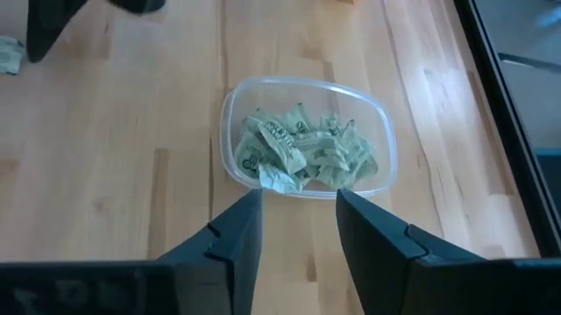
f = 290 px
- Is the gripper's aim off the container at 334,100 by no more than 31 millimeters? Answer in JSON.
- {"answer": false}
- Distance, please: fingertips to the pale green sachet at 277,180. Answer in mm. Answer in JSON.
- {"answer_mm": 88}
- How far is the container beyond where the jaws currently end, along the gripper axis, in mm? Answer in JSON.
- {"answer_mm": 206}
